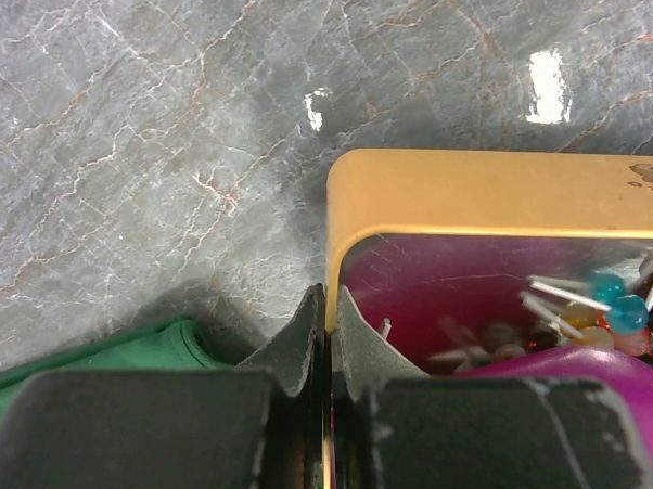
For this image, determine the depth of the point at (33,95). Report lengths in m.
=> 0.17 m.
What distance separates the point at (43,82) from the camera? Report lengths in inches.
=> 7 in.
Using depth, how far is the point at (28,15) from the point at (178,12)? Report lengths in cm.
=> 6 cm.
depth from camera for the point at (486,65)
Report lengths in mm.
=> 151 mm.
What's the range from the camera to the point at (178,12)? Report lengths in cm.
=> 15 cm.
